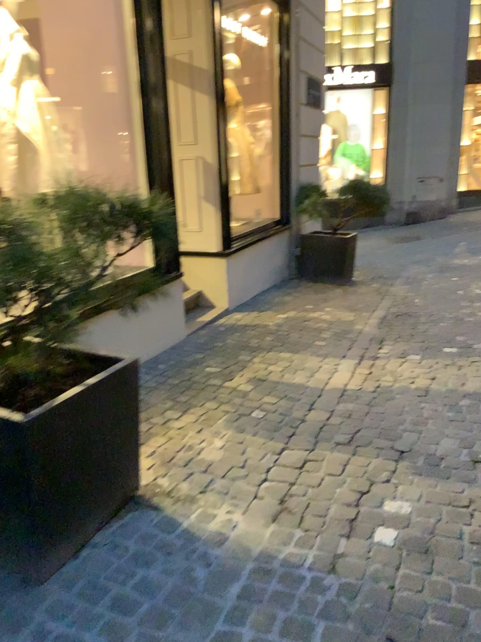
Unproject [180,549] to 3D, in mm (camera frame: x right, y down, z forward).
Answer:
(-214, 852, 1937)

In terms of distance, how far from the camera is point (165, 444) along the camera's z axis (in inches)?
106

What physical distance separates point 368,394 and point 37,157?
8.14 ft

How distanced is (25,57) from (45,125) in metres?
0.38

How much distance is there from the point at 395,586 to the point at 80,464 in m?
1.11

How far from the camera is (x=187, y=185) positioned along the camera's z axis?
4953 mm

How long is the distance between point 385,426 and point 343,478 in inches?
23.1

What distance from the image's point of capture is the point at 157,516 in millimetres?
2115

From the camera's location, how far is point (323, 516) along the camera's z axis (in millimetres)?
2090

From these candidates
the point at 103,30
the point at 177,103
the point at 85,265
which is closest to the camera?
the point at 85,265

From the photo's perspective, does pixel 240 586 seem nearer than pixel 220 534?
Yes

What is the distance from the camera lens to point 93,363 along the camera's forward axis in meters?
1.98

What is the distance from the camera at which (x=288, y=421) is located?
9.68ft

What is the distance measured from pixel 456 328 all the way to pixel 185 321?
2291 mm

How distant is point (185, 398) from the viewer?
321cm

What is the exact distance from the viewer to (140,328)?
3734 mm

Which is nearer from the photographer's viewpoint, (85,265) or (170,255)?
(85,265)

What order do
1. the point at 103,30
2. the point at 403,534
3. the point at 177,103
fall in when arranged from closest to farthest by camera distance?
the point at 403,534 < the point at 103,30 < the point at 177,103

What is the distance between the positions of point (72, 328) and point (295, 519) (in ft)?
3.80

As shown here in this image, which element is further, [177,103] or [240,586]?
[177,103]

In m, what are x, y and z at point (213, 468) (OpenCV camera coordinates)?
(-0.12, 0.72, 2.48)

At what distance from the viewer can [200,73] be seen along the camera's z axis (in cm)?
474

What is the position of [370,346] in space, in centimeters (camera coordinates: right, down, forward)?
(102, 25, 415)
